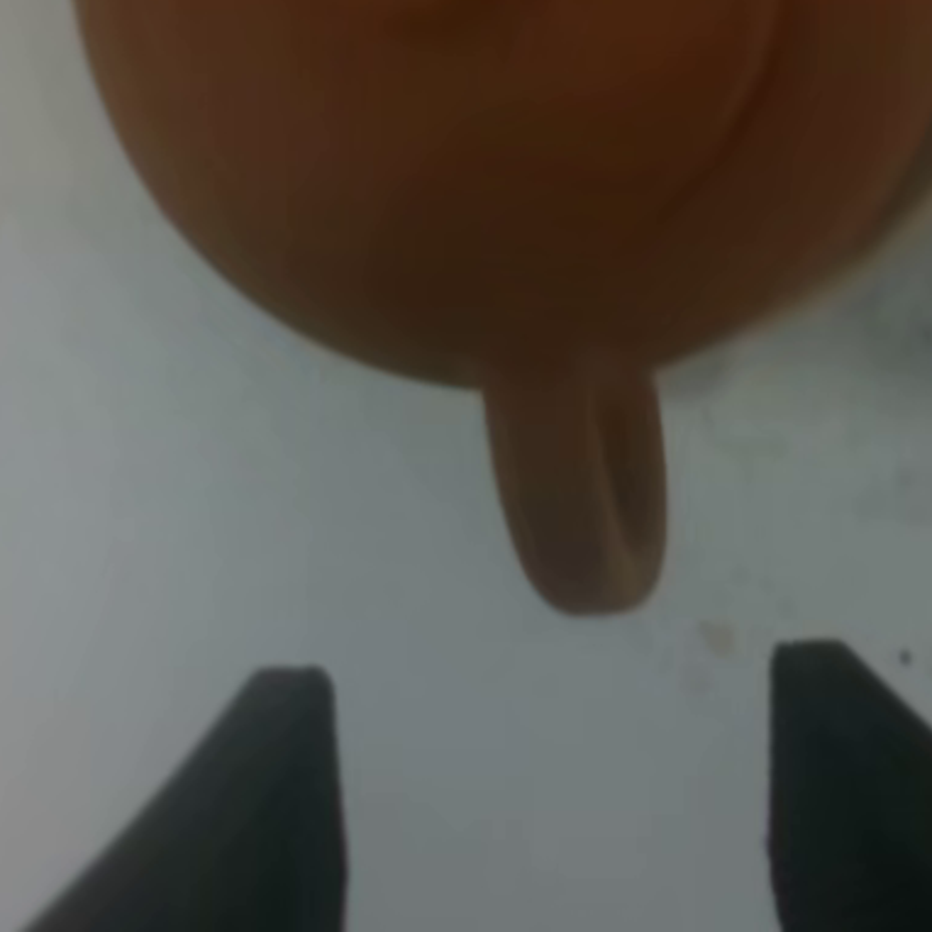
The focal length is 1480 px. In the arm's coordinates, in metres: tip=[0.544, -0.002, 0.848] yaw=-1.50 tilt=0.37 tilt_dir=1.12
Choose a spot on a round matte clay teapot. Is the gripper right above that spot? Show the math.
Round matte clay teapot: pixel (525, 67)
Where the gripper would land: (598, 588)
Error right in the image: about -0.004 m
Error up in the image: about 0.051 m
Image right, in the arm's axes = (cos(yaw), sin(yaw)) = (cos(-1.50), sin(-1.50)) = (0.071, -0.997)
Image up, in the arm's axes = (-sin(yaw), cos(yaw)) = (0.997, 0.071)
Move = error right * image right + error up * image up = -0.004 * (0.071, -0.997) + 0.051 * (0.997, 0.071) = (0.051, 0.008) m
New position = tip + move = (0.544, -0.002) + (0.051, 0.008) = (0.595, 0.006) m
Distance to move = sqrt(0.051^2 + 0.008^2) = 0.052 m
Lined up (within 0.02 m)? 0.052 >= 0.02, so no
